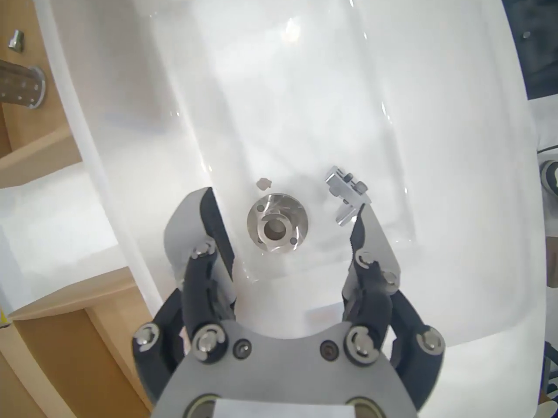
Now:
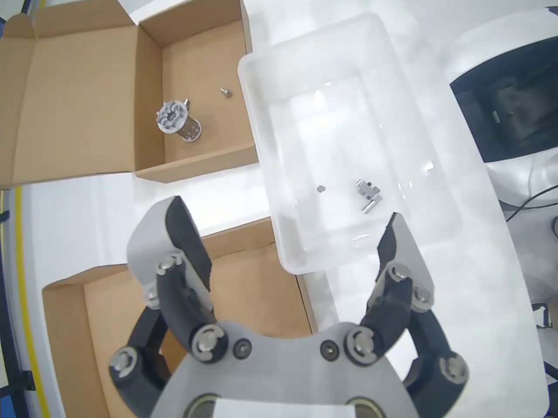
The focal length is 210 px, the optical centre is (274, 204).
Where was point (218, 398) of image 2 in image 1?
on the gripper
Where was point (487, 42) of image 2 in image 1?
out of view
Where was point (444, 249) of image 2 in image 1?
[455, 268]
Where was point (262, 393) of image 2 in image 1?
on the gripper
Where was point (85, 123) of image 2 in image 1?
out of view
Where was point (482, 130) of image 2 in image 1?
hidden
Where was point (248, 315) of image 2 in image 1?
hidden
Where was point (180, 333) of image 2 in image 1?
on the gripper
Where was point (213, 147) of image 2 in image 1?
hidden
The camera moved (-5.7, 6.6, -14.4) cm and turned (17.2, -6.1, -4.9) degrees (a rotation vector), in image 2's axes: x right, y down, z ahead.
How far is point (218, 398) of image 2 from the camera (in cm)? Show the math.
Match in image 1: it moves with the camera, so can't triangulate
Estimated depth ≈ 5.1 cm
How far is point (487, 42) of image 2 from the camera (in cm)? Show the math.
Match in image 1: out of view, so can't triangulate
Estimated depth ≈ 46.8 cm
